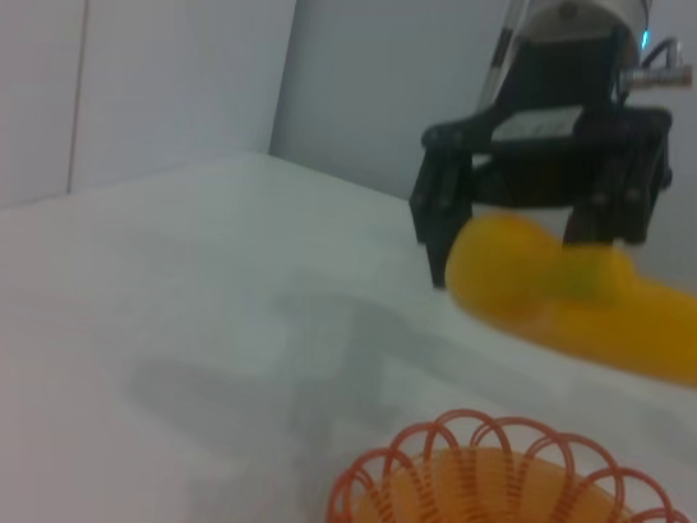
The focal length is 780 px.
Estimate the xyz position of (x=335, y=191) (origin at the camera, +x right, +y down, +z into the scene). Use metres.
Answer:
(-0.014, -0.074, 0.823)

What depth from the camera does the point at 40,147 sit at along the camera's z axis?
57.5cm

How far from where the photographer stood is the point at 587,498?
329 millimetres

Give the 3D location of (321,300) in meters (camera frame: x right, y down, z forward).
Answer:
(-0.020, 0.028, 0.557)

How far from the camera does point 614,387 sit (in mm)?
540

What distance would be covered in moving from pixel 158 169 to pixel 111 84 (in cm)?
12.1

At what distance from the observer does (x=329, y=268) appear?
2.031 feet

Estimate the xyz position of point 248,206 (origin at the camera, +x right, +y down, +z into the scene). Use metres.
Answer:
(-0.092, -0.051, 0.711)

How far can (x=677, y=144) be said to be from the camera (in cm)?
77.1

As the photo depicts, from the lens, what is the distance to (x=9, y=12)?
505mm

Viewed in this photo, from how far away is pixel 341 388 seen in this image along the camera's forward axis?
45.0 cm

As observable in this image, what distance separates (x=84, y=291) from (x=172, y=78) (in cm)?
27.7

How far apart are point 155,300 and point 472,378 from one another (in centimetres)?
21.0

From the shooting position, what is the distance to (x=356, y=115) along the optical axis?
86.9 centimetres

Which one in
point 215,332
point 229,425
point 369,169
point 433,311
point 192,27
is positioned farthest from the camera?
point 369,169

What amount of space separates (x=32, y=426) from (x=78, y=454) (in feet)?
0.093

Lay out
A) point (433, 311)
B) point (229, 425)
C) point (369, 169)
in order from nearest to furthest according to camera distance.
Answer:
1. point (229, 425)
2. point (433, 311)
3. point (369, 169)

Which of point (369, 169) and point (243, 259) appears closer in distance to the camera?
point (243, 259)

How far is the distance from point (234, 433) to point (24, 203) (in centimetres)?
30.3

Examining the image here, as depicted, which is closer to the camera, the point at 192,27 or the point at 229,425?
the point at 229,425

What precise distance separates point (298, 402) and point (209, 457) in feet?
0.241

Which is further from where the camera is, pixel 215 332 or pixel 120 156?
pixel 120 156

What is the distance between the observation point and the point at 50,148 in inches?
23.06
